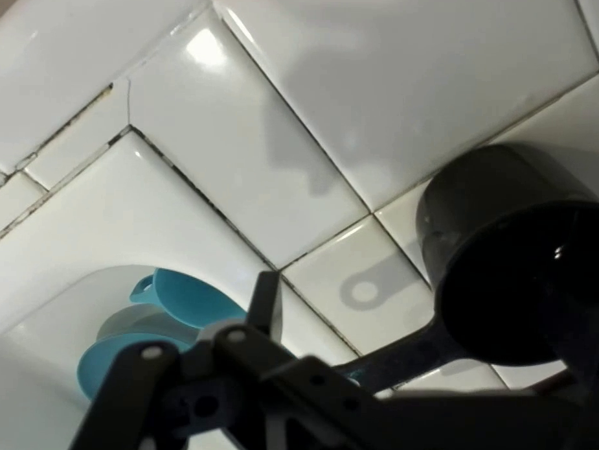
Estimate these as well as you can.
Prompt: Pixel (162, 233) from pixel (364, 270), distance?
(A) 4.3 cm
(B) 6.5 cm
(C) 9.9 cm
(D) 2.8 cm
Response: C

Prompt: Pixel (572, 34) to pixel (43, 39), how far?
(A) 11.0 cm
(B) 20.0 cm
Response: B

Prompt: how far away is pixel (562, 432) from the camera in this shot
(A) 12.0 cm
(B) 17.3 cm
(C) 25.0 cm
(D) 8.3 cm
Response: D

